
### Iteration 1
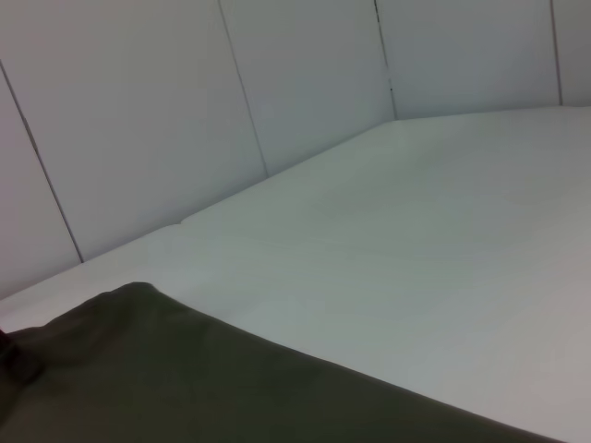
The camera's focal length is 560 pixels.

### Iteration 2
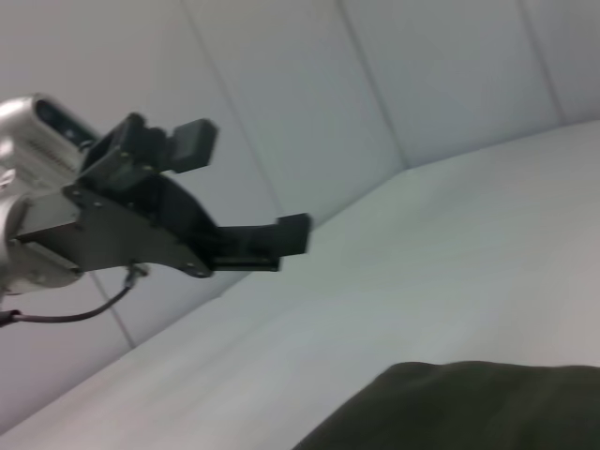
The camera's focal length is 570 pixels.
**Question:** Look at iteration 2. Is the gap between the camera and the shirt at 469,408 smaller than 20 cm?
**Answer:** No

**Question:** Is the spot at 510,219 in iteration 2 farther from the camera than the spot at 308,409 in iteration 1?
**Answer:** Yes

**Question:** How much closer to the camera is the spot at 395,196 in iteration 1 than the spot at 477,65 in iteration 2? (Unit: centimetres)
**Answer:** 34.5 cm

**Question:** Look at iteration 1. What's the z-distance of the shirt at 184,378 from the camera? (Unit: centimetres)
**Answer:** 46.9 cm

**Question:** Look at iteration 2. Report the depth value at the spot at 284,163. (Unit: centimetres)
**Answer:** 116.2 cm

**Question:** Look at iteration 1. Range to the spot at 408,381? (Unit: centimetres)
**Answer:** 39.1 cm

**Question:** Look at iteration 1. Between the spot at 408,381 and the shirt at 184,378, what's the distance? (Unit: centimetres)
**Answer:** 19.0 cm

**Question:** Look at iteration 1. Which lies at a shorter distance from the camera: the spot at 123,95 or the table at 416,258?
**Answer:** The table at 416,258

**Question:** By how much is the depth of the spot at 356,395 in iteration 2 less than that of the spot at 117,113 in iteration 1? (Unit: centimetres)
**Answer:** 46.1 cm

